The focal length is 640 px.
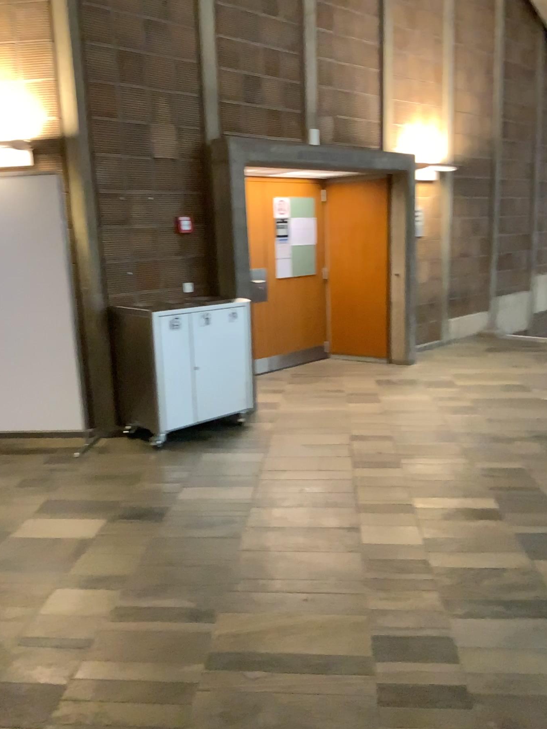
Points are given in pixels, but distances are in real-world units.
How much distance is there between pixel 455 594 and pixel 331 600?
516mm

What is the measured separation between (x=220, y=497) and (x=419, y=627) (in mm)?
1571

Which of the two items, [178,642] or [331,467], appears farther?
[331,467]

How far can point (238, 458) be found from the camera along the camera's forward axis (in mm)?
4397

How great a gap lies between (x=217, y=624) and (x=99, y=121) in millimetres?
3798

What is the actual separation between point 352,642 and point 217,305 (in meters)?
3.07

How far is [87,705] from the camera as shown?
84.1 inches

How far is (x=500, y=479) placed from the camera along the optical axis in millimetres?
3852

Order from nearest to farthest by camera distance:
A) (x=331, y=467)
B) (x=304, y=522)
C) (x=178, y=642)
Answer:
(x=178, y=642) → (x=304, y=522) → (x=331, y=467)

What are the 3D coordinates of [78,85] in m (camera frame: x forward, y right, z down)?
(4.53, -1.37, -1.97)

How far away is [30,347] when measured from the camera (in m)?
4.60

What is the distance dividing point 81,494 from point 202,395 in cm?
136

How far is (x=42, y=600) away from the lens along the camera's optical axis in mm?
2739

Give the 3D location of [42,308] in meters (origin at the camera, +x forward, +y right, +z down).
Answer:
(4.53, -1.63, -0.40)

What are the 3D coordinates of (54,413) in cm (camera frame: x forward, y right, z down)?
(472, -160, 36)

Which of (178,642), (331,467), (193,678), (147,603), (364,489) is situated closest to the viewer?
(193,678)

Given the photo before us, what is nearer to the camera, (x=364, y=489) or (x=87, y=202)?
(x=364, y=489)

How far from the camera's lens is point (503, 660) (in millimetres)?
2265

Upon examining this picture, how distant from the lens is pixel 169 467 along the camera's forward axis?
4262 millimetres

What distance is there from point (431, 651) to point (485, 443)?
2400 mm

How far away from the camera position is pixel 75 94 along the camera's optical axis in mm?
4501

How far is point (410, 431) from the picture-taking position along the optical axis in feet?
15.9

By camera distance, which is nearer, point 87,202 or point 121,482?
point 121,482
